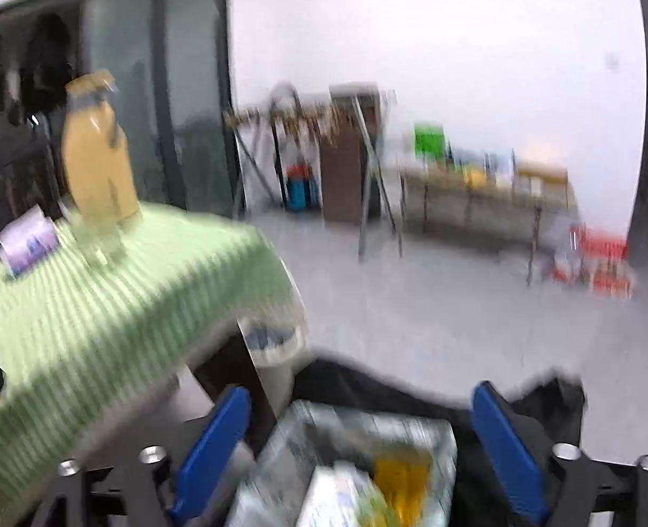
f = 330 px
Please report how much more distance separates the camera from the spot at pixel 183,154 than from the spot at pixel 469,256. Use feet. 1.7ft
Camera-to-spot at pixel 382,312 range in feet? 4.8ft
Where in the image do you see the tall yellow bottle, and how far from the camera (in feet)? 96,156, 1.6ft
